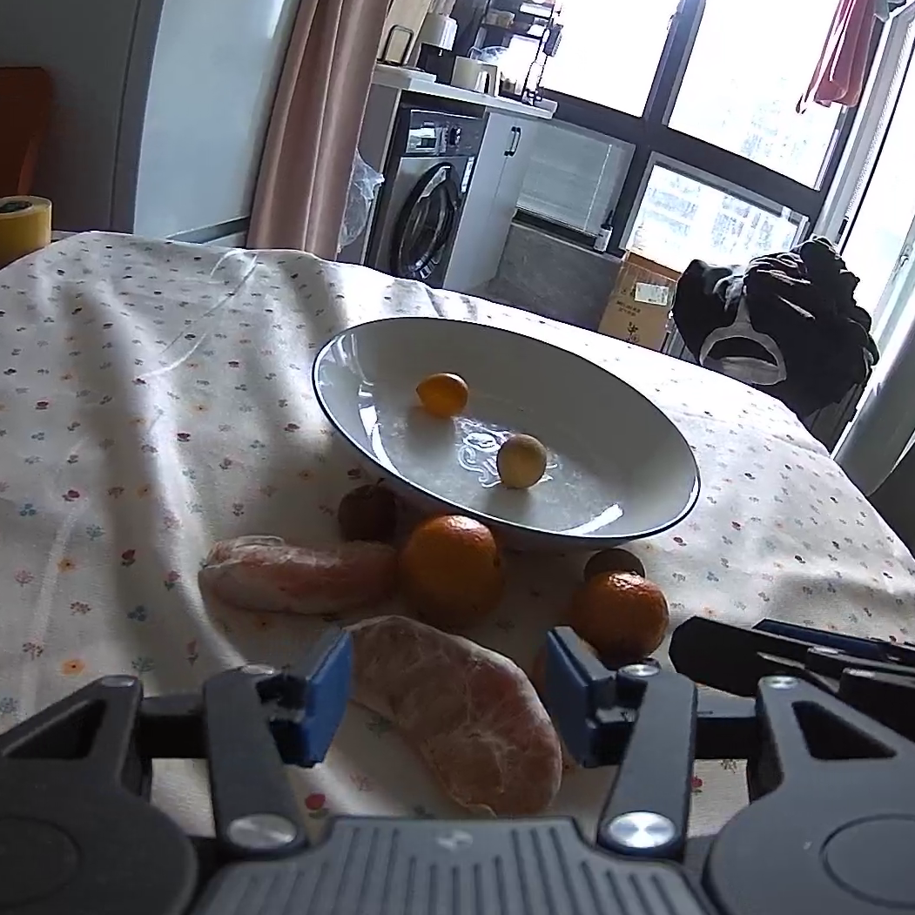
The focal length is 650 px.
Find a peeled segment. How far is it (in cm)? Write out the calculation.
Position in the image: (459, 712)
Opposite edges: (413, 751), (508, 659)
Size in the image = √((508 − 413)² + (751 − 659)²) = 132 px
Physical size ≈ 4.3 cm
Distance from the camera = focal length × physical size ÷ size in the image = 650 × 4.3 ÷ 132 = 21.2 cm
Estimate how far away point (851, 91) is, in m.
1.45
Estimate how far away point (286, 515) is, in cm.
27.3
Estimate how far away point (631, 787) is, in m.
0.07
